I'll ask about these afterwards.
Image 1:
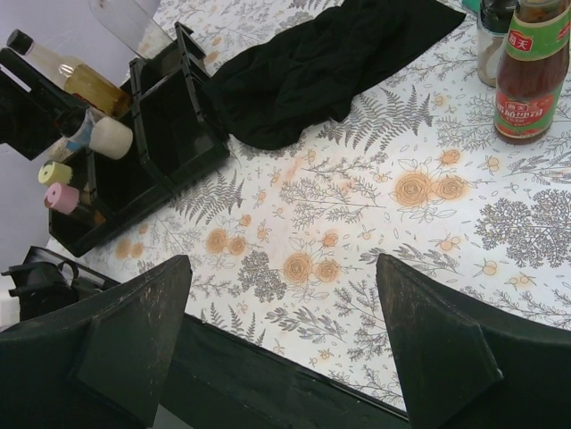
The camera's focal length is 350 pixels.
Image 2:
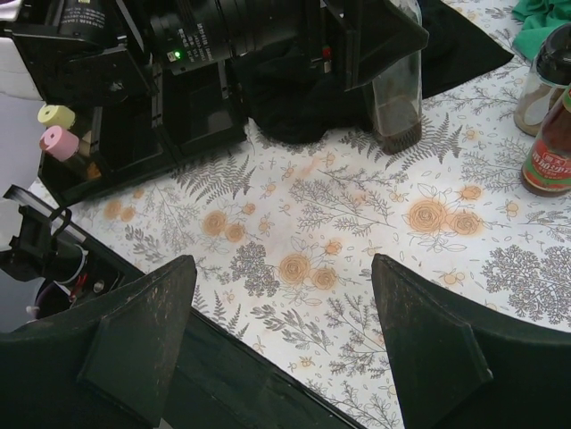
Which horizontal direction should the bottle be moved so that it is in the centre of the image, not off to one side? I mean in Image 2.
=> left
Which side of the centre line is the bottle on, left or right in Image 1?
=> right
